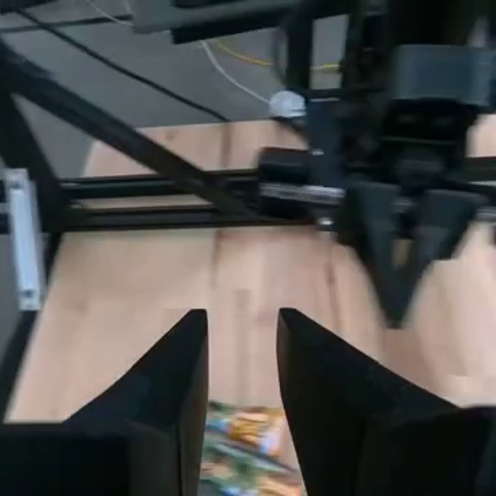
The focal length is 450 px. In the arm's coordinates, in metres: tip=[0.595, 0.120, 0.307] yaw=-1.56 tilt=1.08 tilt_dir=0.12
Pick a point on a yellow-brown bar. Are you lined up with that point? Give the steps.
Yellow-brown bar: pixel (240, 434)
Spot straight below the gripper: below the image
Gap right in the image ≈ -0.029 m
Gap up in the image ≈ 0.068 m
Image right, in the arm's axes = (cos(yaw), sin(yaw)) = (cos(-1.56), sin(-1.56)) = (0.011, -1.000)
Image up, in the arm's axes = (-sin(yaw), cos(yaw)) = (1.000, 0.011)
Move = gap right * image right + gap up * image up = -0.029 * (0.011, -1.000) + 0.068 * (1.000, 0.011) = (0.068, 0.030) m
New position = tip + move = (0.595, 0.120) + (0.068, 0.030) = (0.663, 0.150) m
Length of the move = sqrt(0.068^2 + 0.030^2) = 0.074 m
Lined up (within 0.02 m)? 0.074 >= 0.02, so no
